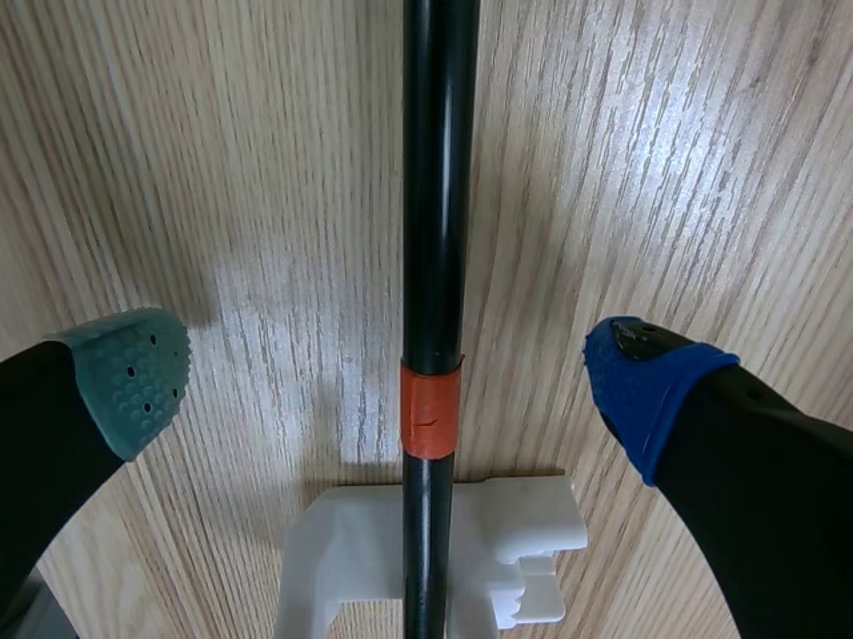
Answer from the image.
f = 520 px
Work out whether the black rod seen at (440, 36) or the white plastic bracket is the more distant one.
white plastic bracket
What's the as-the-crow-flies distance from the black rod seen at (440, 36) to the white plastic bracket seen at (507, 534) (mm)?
122
